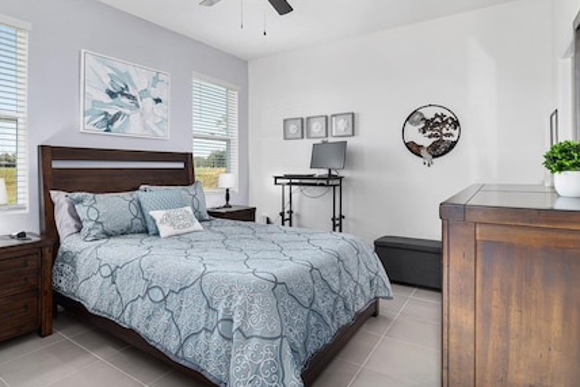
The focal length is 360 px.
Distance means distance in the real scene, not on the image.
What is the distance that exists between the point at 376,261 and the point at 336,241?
47cm

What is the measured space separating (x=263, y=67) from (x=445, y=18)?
2.47 m

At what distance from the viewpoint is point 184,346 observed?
194cm

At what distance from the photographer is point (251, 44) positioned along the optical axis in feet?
15.5

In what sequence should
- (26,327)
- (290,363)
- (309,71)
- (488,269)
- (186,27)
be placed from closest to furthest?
1. (488,269)
2. (290,363)
3. (26,327)
4. (186,27)
5. (309,71)

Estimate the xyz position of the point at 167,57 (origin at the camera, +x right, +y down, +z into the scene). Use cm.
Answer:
(-146, -160, 409)

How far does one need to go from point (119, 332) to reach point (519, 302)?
2.33m

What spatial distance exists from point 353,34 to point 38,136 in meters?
3.69

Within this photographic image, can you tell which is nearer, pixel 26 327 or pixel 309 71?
pixel 26 327

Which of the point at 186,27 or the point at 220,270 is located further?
the point at 186,27

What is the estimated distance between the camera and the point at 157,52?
397 centimetres

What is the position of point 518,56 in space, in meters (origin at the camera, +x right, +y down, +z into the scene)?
(2.27, -1.39, 3.81)

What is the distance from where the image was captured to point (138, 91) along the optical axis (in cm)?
376

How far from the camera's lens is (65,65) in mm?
3110

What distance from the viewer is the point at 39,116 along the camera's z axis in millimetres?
2958

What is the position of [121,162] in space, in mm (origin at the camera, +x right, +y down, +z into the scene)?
(-1778, -329, 3658)

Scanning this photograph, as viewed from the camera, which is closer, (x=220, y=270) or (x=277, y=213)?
(x=220, y=270)

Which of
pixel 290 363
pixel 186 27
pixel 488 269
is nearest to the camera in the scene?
pixel 488 269

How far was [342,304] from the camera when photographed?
2384 millimetres

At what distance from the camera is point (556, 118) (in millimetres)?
3150

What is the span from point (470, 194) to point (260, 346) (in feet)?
3.63

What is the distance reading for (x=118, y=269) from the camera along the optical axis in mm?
2360

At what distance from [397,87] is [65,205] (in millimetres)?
3770
